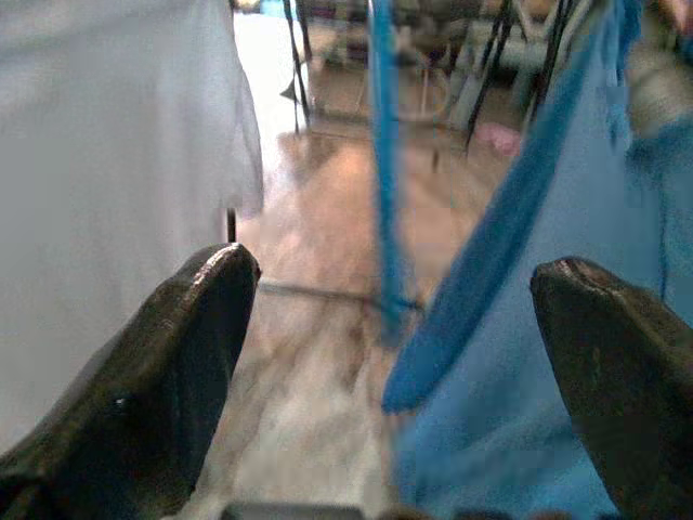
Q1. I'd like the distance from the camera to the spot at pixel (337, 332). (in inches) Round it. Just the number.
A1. 39

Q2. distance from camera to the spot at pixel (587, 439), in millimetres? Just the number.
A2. 82

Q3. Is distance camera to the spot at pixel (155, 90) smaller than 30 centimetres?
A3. No

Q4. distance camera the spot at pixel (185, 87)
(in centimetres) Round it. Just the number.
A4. 48

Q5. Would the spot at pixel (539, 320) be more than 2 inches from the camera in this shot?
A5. Yes

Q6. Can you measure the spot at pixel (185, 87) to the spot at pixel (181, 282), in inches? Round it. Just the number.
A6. 19

